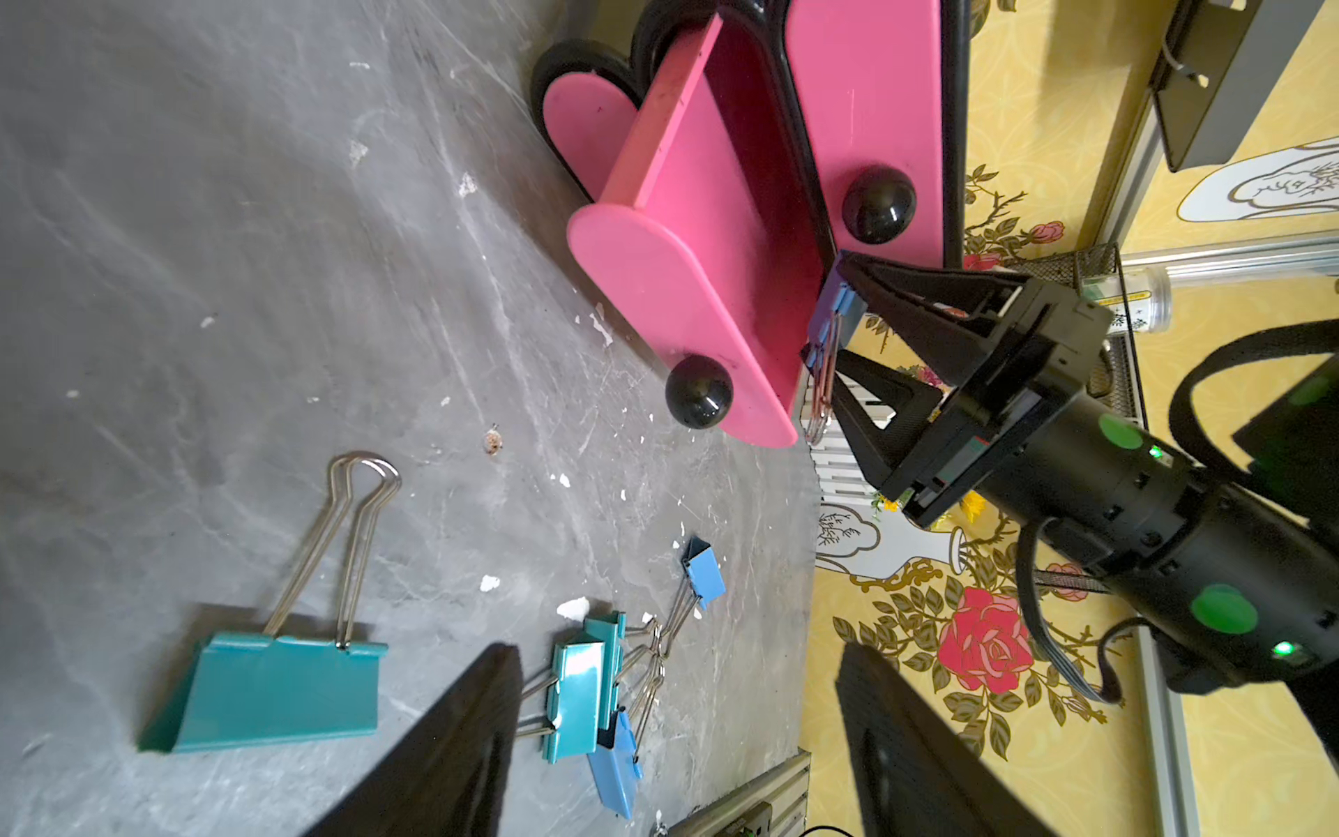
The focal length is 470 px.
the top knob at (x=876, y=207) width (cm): 2.9
